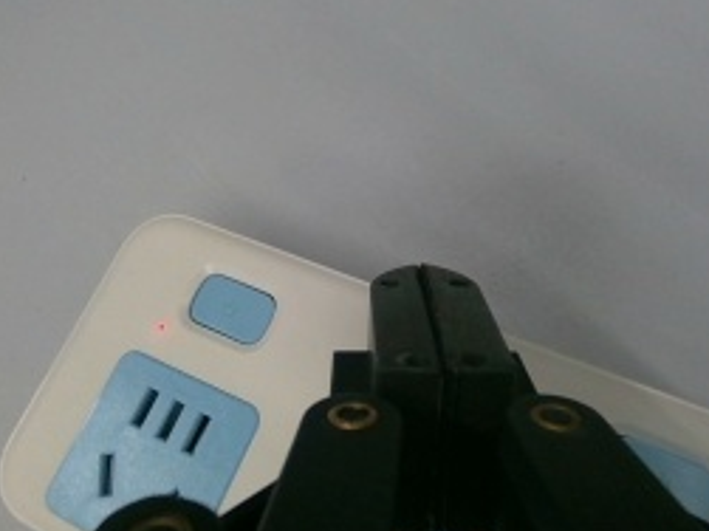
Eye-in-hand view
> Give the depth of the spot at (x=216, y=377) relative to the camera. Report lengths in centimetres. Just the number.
12.3
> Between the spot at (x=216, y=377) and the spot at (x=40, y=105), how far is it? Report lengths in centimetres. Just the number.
13.0
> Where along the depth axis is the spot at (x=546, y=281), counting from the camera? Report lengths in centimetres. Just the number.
14.6
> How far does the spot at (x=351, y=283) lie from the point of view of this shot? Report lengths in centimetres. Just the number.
12.5
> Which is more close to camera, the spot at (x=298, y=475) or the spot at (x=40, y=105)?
spot at (x=298, y=475)
